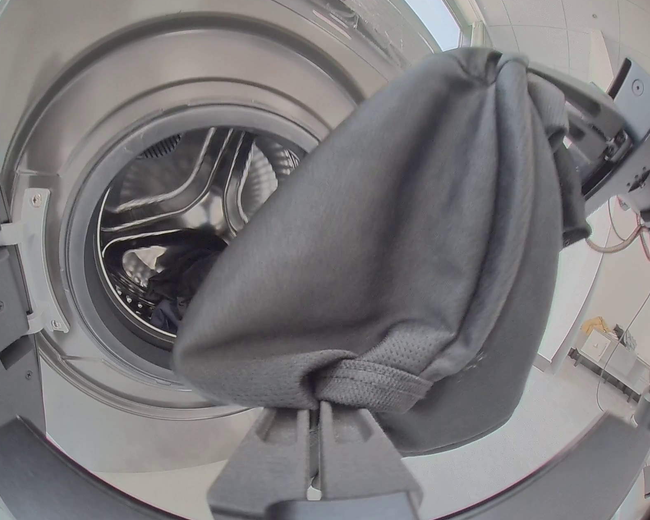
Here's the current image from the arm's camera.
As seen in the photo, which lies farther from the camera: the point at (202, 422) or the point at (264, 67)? the point at (202, 422)
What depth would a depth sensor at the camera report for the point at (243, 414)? 28.9 centimetres
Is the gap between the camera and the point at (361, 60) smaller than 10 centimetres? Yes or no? no
